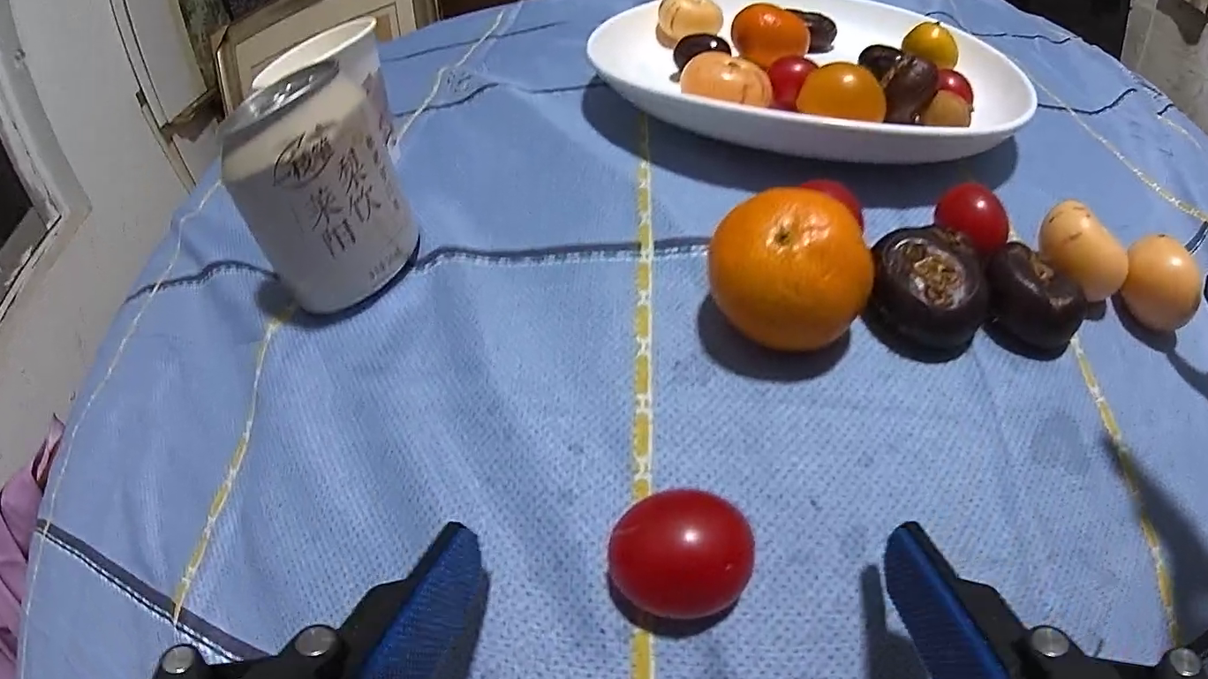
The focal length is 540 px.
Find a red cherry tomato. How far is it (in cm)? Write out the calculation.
Location: (681, 549)
Endpoints: (607, 554), (752, 554)
Span in pixels = 752 - 607 = 145 px
Actual span ≈ 3.1 cm
Distance = focal length * actual span / span in pixels = 540 * 3.1 / 145 = 11.5 cm
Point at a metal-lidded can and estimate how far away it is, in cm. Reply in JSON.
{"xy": [308, 175], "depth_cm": 14.0}
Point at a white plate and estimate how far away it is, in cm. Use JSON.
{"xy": [833, 142], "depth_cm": 19.1}
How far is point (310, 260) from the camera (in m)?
0.16
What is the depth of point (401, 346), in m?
0.17
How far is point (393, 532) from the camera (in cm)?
13.4
